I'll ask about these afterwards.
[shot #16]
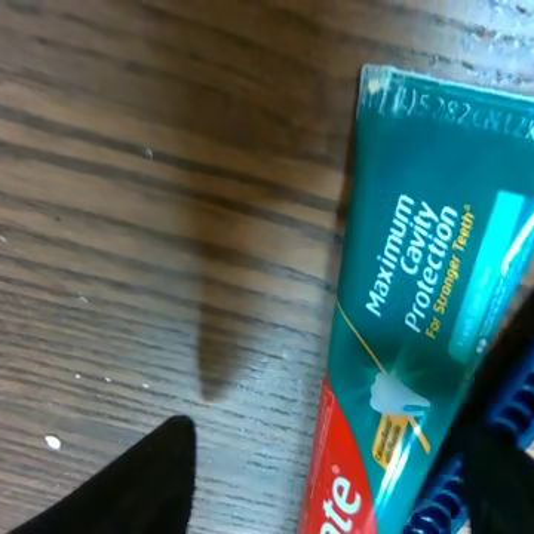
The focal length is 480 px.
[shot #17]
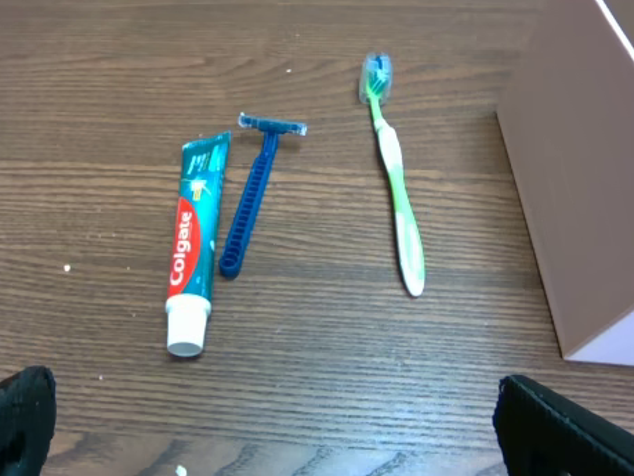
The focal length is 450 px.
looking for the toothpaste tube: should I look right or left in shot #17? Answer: Left.
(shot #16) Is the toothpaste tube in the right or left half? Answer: Right.
